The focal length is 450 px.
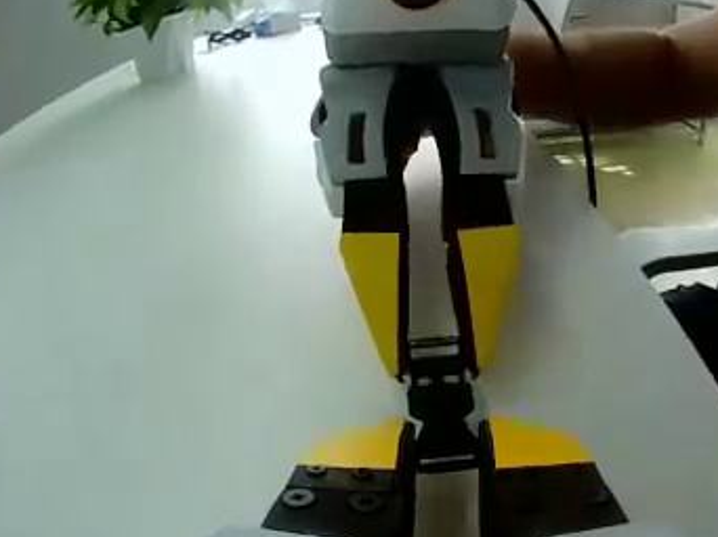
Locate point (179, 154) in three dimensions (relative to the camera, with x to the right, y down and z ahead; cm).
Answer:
(-17.6, -10.4, 39.4)

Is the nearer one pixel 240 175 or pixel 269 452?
pixel 269 452

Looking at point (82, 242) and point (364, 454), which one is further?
point (82, 242)

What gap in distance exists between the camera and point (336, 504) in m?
0.08

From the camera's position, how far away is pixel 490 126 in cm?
15.8

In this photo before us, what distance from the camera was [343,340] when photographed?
182 mm

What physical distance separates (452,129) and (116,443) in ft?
0.61

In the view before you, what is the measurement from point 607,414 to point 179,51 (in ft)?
3.06

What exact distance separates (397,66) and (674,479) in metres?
0.18

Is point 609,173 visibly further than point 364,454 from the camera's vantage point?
Yes

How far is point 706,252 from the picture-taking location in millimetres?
390

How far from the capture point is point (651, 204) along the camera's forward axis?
146.5 cm

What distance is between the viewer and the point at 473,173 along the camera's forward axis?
156 mm

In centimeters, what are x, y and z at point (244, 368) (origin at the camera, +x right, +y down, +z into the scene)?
(-4.8, 4.2, 17.8)

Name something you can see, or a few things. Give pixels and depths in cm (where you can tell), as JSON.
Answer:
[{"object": "small black plastic buckle", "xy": [444, 395], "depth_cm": 12.3}, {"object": "long white table", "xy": [55, 380]}, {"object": "forearm", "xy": [664, 70], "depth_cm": 27.8}]

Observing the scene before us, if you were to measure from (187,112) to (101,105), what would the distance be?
1.155ft

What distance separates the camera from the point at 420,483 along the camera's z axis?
0.416 ft

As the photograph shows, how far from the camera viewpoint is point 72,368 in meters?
0.19
